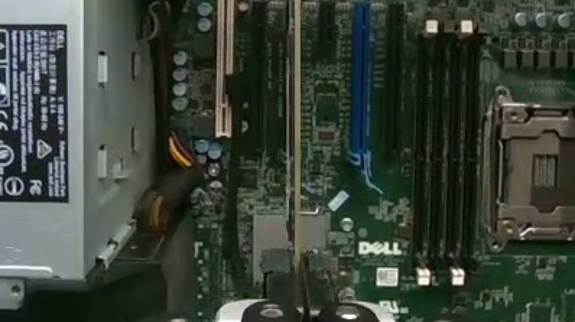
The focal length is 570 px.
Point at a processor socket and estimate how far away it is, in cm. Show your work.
Pixel: (543, 149)
Endpoints: (545, 239), (547, 104)
Apparent size = √((547 - 545)² + (239 - 104)²) = 135 px
True size ≈ 8.3 cm
Depth = focal length · true size / apparent size = 570 · 8.3 / 135 = 35.0 cm
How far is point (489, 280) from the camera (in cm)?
35.1
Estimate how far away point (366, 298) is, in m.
0.350
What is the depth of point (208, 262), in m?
0.352
